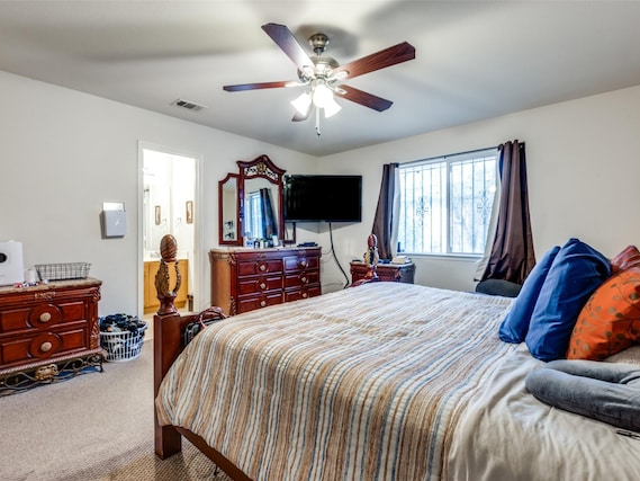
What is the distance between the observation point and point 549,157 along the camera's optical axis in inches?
135

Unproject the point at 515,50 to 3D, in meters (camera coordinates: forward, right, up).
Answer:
(2.32, 1.35, 1.32)

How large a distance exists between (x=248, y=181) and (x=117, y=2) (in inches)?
106

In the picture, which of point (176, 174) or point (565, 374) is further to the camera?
point (176, 174)

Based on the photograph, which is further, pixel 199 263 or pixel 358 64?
pixel 199 263

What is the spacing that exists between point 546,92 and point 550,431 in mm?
3264

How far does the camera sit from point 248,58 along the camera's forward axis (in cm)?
235

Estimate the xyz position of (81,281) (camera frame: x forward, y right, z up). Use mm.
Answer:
(2692, -2056, -348)

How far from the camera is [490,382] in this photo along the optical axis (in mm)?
1045

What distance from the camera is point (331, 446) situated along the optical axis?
1036 mm

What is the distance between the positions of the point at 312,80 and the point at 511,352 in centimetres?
190

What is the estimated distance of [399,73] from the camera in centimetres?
263

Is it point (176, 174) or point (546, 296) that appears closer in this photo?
point (546, 296)

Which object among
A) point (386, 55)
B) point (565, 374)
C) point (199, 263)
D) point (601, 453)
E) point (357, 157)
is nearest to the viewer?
point (601, 453)

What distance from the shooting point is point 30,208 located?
266 centimetres

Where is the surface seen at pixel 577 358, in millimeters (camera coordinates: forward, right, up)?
(1100, 838, -386)

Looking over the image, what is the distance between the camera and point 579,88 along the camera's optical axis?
298 centimetres

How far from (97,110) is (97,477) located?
3.01m

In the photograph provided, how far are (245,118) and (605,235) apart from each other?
12.3 feet

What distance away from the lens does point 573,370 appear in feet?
3.23

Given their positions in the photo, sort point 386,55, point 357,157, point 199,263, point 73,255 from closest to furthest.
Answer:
point 386,55 → point 73,255 → point 199,263 → point 357,157

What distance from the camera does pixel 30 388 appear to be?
238 centimetres

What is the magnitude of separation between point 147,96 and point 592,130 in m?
4.21
